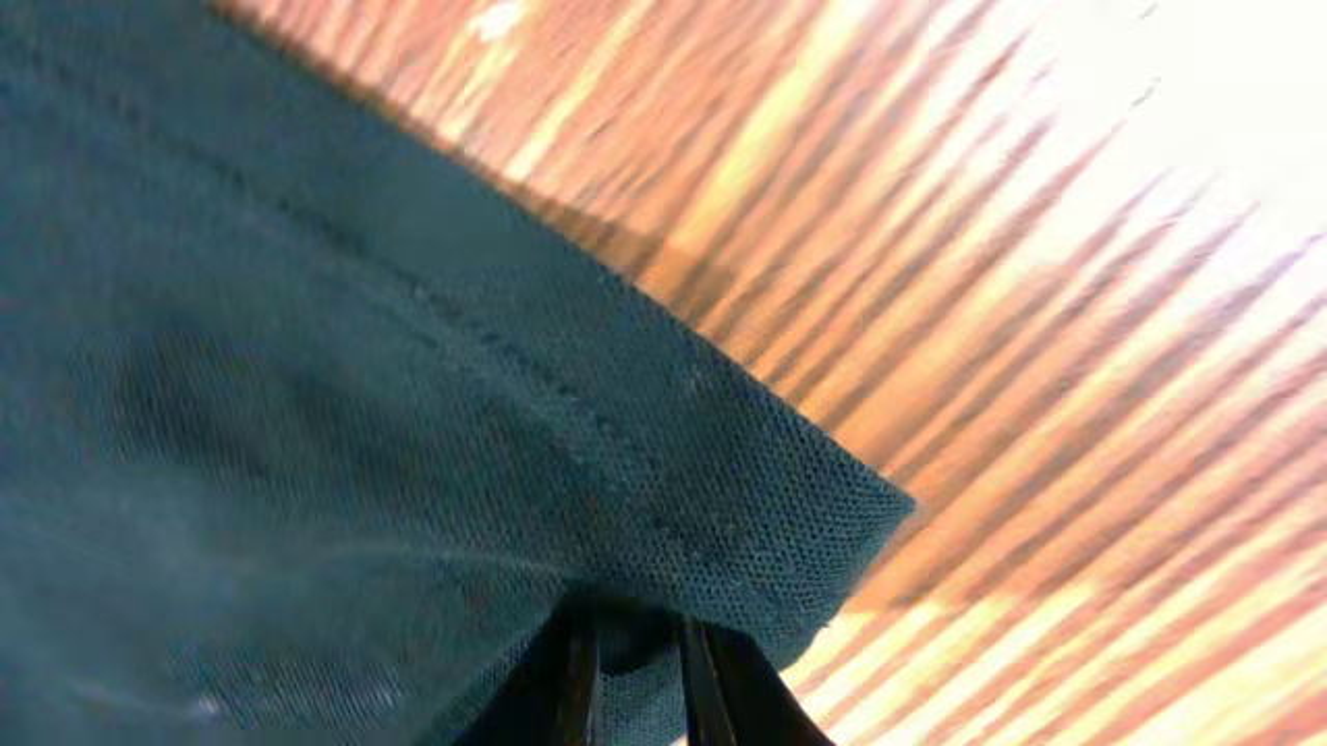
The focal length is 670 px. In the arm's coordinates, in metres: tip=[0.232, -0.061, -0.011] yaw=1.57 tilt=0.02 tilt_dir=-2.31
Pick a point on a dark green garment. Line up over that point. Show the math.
Dark green garment: at (365, 425)
Going straight down, the gripper lands at: (655, 618)
Offset right in the image ≈ -0.037 m
Offset up in the image ≈ 0.029 m
Image right, in the arm's axes = (cos(yaw), sin(yaw)) = (cos(1.57), sin(1.57)) = (0.001, 1.000)
Image up, in the arm's axes = (-sin(yaw), cos(yaw)) = (-1.000, 0.001)
Move = offset right × image right + offset up × image up = -0.037 × (0.001, 1.000) + 0.029 × (-1.000, 0.001) = (-0.029, -0.037) m
Goal = tip + move = (0.232, -0.061) + (-0.029, -0.037) = (0.203, -0.098) m
Distance to move = √((-0.029)² + (-0.037)²) = 0.047 m
Already lined up (within 0.02 m)? 0.047 ≥ 0.02, so no
